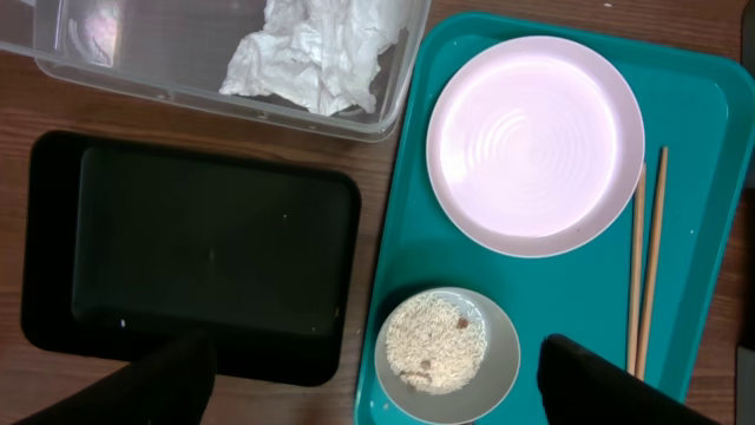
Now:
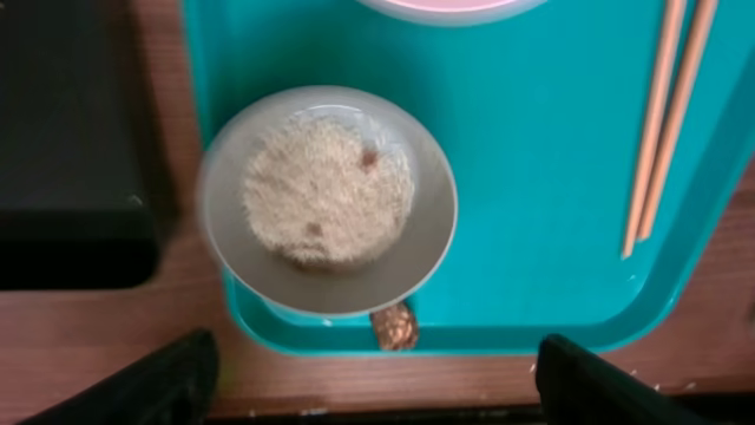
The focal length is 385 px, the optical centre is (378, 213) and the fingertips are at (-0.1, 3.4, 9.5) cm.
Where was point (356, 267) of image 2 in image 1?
[446, 392]
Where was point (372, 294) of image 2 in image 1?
[457, 412]
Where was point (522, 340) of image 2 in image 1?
out of view
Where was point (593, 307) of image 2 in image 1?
out of view
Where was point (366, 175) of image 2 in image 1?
[460, 334]
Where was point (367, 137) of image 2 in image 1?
[463, 311]
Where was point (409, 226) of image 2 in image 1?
[483, 370]
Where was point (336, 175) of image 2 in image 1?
[444, 332]
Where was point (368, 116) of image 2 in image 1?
[466, 300]
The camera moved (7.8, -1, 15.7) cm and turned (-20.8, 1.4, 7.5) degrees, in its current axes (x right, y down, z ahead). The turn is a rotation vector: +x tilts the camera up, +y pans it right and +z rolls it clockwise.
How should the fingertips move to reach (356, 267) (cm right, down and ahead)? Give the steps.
In image 1: (446, 392)
Lens distortion: small
With the camera's turn undone = (446, 392) rotated by (20.8, -1.4, -7.5) degrees = (443, 232)
Disparity in x = 443 - 356 = 87 px
Pixels from centre = 443 - 378 = 65 px
Depth = (focal length · move right - pixels from centre · move ahead) / disparity = (385 · 7.8 - 65 · 15.7) / 87 = (3003 - 1020.5) / 87 = 1982.5 / 87 = 22.8 cm
Right of the camera = (x - centre x) · depth / focal length = (356 - 378) · 22.8 / 385 = -1.3 cm
Down from the camera = (y - centre y) · depth / focal length = (267 - 213) · 22.8 / 385 = 3.2 cm
Offset = (right, down, depth) - fingertips = (-1.3, 3.2, 22.8) - (-0.1, 3.4, 9.5) = (-1.2, -0.2, 13.3) cm
Between the fingers? no
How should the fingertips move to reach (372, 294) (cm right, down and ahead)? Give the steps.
In image 1: (457, 412)
Lens distortion: small
With the camera's turn undone = (457, 412) rotated by (20.8, -1.4, -7.5) degrees = (454, 247)
Disparity in x = 454 - 372 = 82 px
Pixels from centre = 454 - 378 = 76 px
Depth = (focal length · move right - pixels from centre · move ahead) / disparity = (385 · 7.8 - 76 · 15.7) / 82 = (3003 - 1193.2) / 82 = 1809.8 / 82 = 22.1 cm
Right of the camera = (x - centre x) · depth / focal length = (372 - 378) · 22.1 / 385 = -0.3 cm
Down from the camera = (y - centre y) · depth / focal length = (294 - 213) · 22.1 / 385 = 4.6 cm
Offset = (right, down, depth) - fingertips = (-0.3, 4.6, 22.1) - (-0.1, 3.4, 9.5) = (-0.2, 1.2, 12.6) cm
Between the fingers? no
